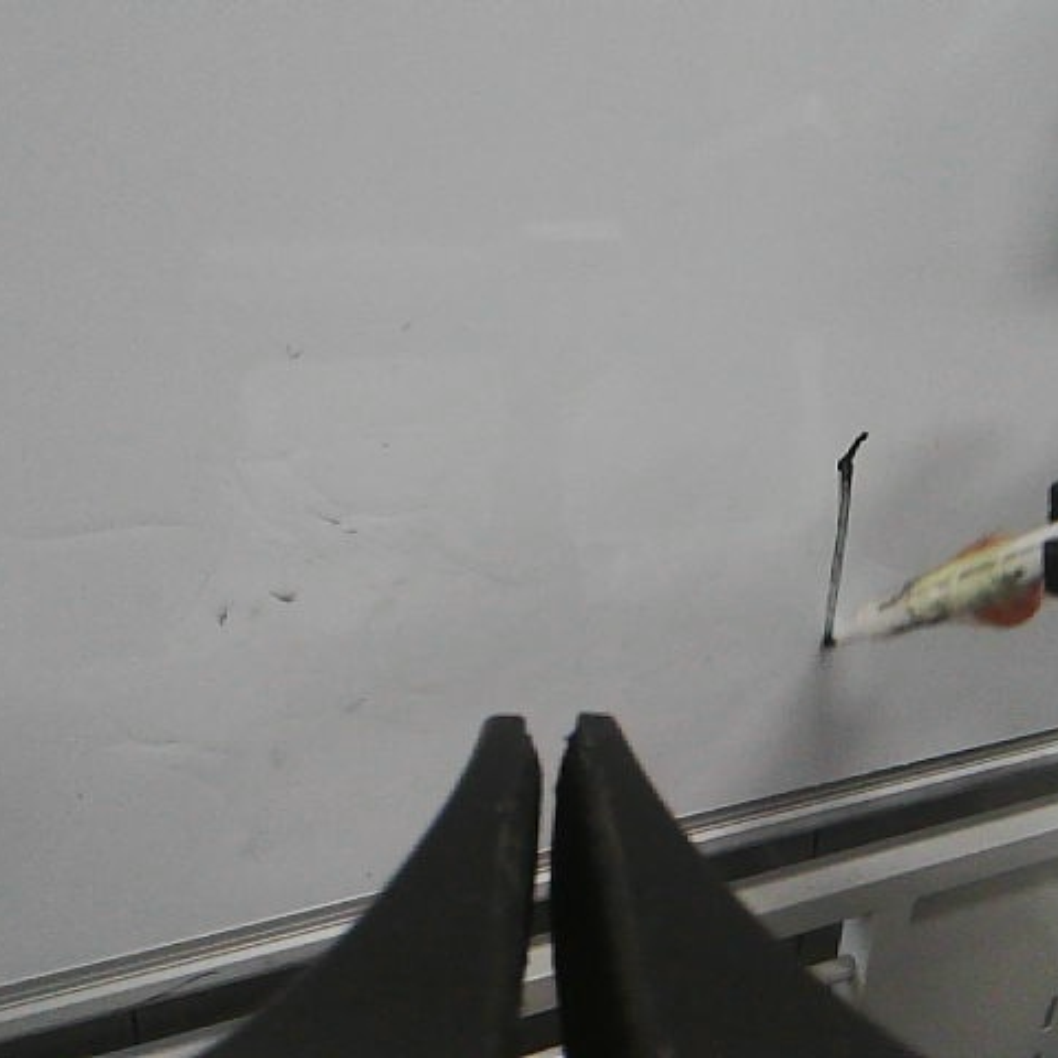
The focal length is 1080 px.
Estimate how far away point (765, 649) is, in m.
0.392
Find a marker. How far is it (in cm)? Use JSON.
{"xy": [995, 574], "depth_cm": 35.6}
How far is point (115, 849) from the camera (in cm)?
32.4
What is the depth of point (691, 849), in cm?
8.6
